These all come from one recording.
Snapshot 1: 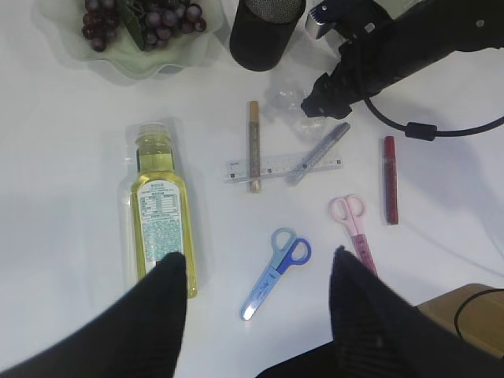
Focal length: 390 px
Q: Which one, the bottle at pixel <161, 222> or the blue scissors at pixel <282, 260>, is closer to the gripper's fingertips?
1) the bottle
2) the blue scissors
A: 1
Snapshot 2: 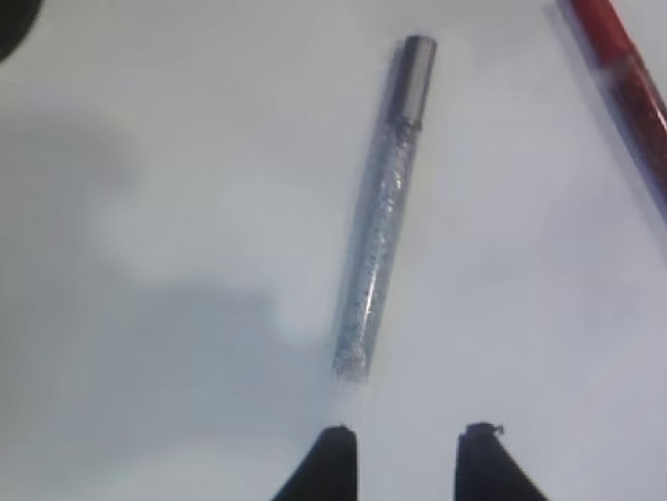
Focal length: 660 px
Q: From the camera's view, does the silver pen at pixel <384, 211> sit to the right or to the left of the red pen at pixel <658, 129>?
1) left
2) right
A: 1
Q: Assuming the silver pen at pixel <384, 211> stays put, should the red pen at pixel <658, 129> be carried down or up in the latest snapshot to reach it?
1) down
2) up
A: 1
